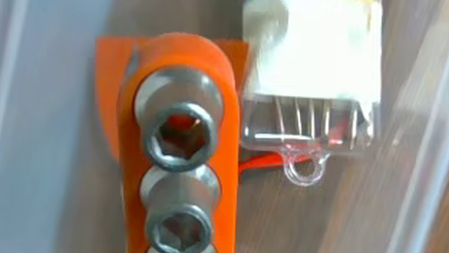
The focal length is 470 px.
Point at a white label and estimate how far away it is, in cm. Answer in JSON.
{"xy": [312, 28], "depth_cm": 21.9}
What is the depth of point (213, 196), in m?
0.075
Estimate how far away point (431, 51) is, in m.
0.258
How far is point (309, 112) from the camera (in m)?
0.227
